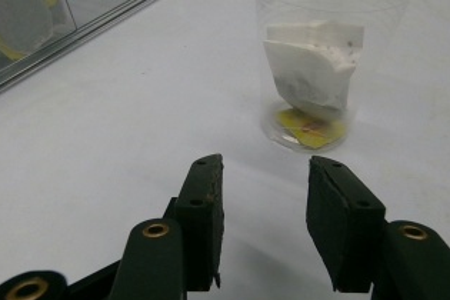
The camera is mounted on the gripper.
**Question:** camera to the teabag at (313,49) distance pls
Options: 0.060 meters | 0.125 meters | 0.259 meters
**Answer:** 0.125 meters

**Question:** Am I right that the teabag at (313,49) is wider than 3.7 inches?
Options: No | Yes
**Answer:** No

